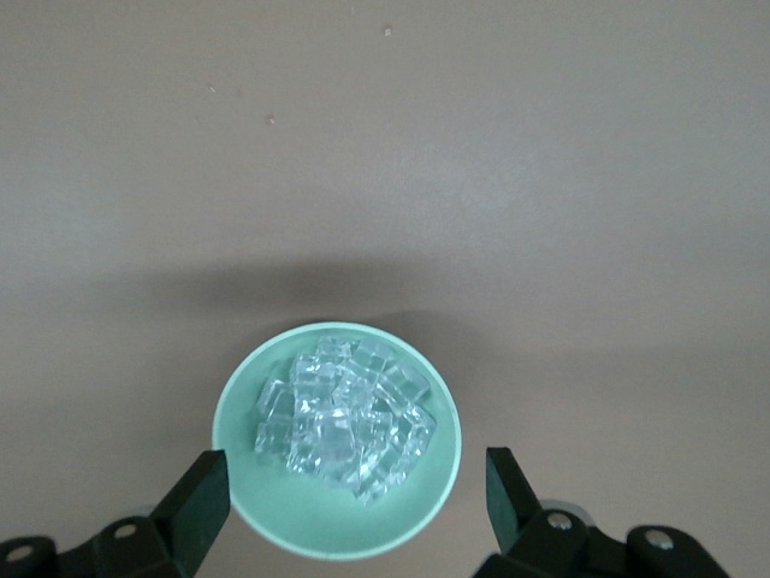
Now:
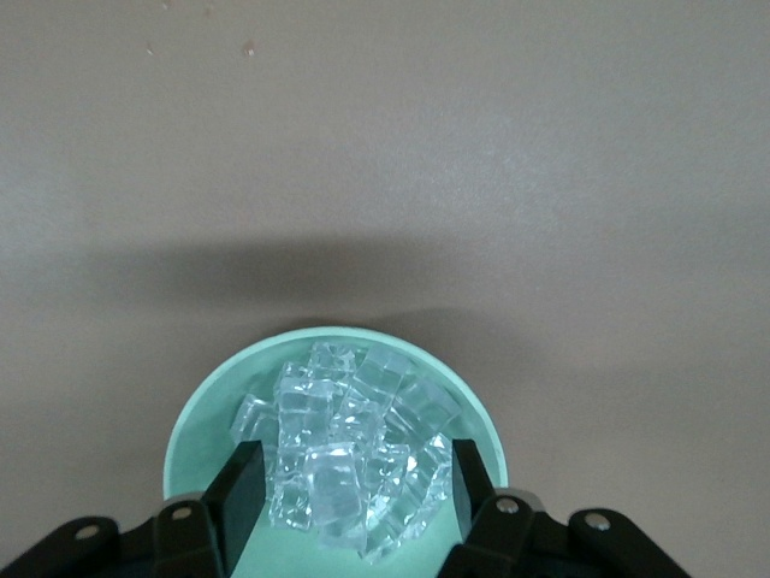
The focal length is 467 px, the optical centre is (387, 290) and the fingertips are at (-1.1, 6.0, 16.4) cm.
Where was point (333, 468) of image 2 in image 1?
[335, 425]
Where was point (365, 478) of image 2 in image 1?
[358, 436]
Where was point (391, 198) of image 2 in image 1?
[377, 227]
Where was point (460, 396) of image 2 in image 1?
[427, 373]
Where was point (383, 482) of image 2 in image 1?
[372, 439]
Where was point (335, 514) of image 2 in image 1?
[336, 464]
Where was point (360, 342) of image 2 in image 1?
[354, 335]
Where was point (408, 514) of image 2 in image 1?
[391, 465]
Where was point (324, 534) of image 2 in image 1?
[328, 479]
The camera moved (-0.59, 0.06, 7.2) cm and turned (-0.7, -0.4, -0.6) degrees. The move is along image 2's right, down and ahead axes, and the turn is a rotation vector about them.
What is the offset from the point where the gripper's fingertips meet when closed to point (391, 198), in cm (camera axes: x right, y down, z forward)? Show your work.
In image 1: (377, 227)
Lens distortion: small
Without the rotation = (377, 227) rotated by (0.7, 0.4, 0.6) degrees = (381, 221)
Shift in y = 221 − 198 = 23 px
Pixels from centre = 221 − 290 = -69 px
Depth = (focal length × move down − pixels from centre × move ahead) / shift = (467 × 0.06 − (-69) × 7.2) / 23 = (28.02 − (-496.8)) / 23 = 524.82 / 23 = 22.8 cm
Right of the camera = (x − centre x) × depth / focal length = (391 − 387) × 22.8 / 467 = 0.2 cm
Down from the camera = (y − centre y) × depth / focal length = (198 − 290) × 22.8 / 467 = -4.5 cm
Offset = (right, down, depth) − fingertips = (0.2, -4.5, 22.8) − (-1.1, 6.0, 16.4) = (1.3, -10.5, 6.4) cm
Between the fingers? no
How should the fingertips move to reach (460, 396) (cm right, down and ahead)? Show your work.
In image 1: (427, 373)
Lens distortion: small
Without the rotation = (427, 373) rotated by (0.7, 0.4, 0.6) degrees = (429, 368)
Shift in x = 429 − 460 = -31 px
Pixels from centre = 429 − 387 = 42 px
Depth = (focal length × move right − pixels from centre × move ahead) / shift = (467 × (-0.59) − 42 × 7.2) / (-31) = (-275.53 − 302.4) / (-31) = -577.93 / (-31) = 18.6 cm
Right of the camera = (x − centre x) × depth / focal length = (460 − 387) × 18.6 / 467 = 2.9 cm
Down from the camera = (y − centre y) × depth / focal length = (396 − 290) × 18.6 / 467 = 4.2 cm
Offset = (right, down, depth) − fingertips = (2.9, 4.2, 18.6) − (-1.1, 6.0, 16.4) = (4.0, -1.8, 2.2) cm
Between the fingers? no
